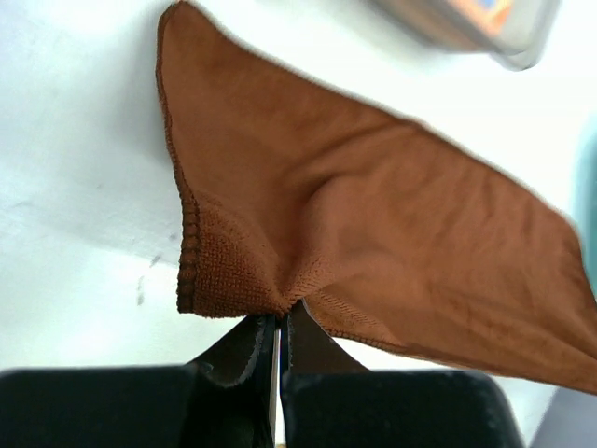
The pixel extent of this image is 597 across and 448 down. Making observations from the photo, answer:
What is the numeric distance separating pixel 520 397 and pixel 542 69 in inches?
21.87

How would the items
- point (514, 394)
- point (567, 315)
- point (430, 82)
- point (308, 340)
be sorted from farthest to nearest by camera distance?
point (514, 394) → point (567, 315) → point (430, 82) → point (308, 340)

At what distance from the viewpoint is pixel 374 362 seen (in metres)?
0.42

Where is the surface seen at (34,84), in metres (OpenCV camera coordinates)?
(-0.162, -0.085, 0.215)

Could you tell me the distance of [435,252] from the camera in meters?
0.39

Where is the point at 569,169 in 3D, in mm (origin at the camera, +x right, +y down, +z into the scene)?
(406, -88, 551)

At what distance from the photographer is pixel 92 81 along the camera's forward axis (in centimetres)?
22.9

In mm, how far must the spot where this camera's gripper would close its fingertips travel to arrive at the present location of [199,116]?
166

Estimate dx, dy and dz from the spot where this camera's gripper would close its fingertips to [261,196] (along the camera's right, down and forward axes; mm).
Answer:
(-25, -48, 130)

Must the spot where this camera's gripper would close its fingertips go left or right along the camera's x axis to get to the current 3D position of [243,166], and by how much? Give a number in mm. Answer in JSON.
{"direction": "left", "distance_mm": 38}

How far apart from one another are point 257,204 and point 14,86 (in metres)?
0.16

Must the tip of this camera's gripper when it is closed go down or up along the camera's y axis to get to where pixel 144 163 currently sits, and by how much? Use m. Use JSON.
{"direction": "up", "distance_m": 0.069}

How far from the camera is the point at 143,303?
279 mm

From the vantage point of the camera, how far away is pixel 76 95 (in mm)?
227

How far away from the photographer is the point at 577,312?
1.615ft

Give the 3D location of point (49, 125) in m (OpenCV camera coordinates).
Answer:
(-0.159, -0.063, 0.224)

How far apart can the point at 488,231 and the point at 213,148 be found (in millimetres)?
351

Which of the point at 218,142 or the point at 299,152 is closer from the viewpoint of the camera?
the point at 218,142

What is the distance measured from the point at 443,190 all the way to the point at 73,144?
34.6 centimetres

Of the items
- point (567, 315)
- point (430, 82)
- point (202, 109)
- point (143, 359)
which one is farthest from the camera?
point (567, 315)

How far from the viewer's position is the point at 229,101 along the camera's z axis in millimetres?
272

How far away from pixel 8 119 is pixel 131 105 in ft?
0.22

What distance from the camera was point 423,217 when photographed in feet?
1.26

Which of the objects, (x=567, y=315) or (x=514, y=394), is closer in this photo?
(x=567, y=315)

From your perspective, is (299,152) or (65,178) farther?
(299,152)

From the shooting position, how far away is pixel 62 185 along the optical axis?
234 mm

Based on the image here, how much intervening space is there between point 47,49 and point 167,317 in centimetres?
19.9
